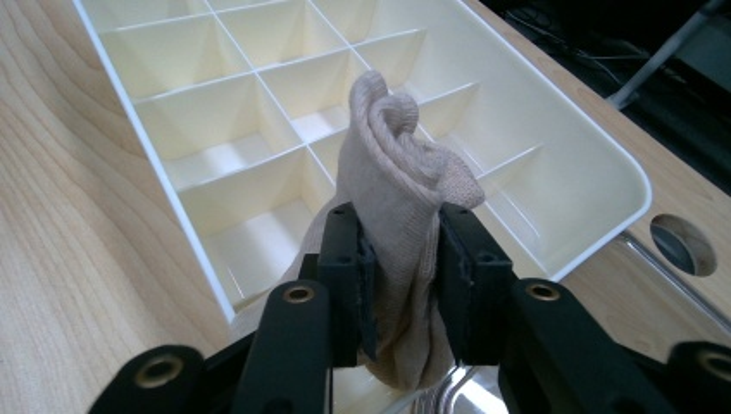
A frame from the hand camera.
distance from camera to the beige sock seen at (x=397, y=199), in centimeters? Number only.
8.9
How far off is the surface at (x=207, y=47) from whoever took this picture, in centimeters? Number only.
24.0
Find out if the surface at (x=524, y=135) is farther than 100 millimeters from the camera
Yes.
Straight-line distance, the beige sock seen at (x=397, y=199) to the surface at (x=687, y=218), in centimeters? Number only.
30.7
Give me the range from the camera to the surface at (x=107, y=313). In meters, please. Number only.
0.176
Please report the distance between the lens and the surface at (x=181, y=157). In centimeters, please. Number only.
22.4
